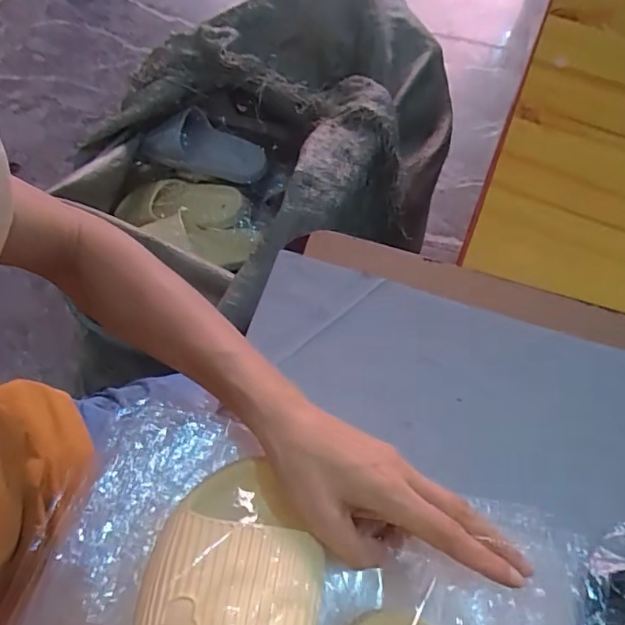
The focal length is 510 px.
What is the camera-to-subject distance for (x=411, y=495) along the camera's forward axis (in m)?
0.300

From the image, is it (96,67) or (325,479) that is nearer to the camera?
(325,479)

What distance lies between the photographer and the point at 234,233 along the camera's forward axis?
35.98 inches

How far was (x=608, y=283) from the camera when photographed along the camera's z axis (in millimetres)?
475

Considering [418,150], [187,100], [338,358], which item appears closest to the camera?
[338,358]

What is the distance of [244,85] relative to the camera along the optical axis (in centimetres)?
91.4

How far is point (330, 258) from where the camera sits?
0.454 meters

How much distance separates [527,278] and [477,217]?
73mm

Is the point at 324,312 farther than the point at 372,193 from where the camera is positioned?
No

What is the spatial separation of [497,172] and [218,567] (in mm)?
412

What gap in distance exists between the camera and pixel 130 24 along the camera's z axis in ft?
5.658

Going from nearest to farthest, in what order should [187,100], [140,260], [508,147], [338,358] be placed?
[140,260] → [338,358] → [508,147] → [187,100]

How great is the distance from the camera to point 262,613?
26.1 cm

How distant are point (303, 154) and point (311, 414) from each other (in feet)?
1.627

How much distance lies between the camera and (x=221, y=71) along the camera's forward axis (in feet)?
3.025

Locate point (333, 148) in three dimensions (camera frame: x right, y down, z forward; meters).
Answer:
(0.031, -0.241, 0.749)

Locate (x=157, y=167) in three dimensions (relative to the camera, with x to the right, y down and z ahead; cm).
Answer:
(-30.3, -28.3, 99.5)

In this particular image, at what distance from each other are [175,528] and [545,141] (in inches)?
18.44

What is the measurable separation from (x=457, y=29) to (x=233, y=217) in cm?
147.2

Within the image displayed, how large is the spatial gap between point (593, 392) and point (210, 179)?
2.531 ft

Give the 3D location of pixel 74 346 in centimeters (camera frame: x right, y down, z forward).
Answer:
(-58.8, 8.3, 126.2)

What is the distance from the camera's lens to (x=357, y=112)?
787 mm

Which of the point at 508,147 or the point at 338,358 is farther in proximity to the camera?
the point at 508,147
